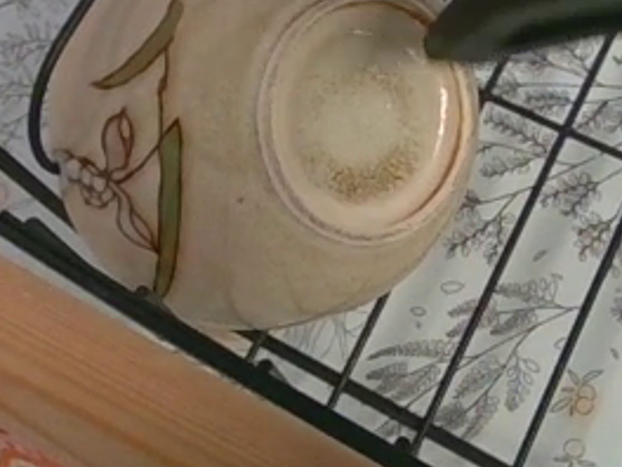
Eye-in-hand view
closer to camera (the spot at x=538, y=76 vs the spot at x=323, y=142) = the spot at x=323, y=142
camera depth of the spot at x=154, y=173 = 23.4 cm
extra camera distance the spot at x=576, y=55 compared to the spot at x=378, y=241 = 9.9 cm
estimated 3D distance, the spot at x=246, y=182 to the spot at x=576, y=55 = 16.2 cm
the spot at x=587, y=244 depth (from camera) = 32.7 cm
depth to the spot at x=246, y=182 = 22.9 cm
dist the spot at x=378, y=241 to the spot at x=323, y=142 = 2.8 cm
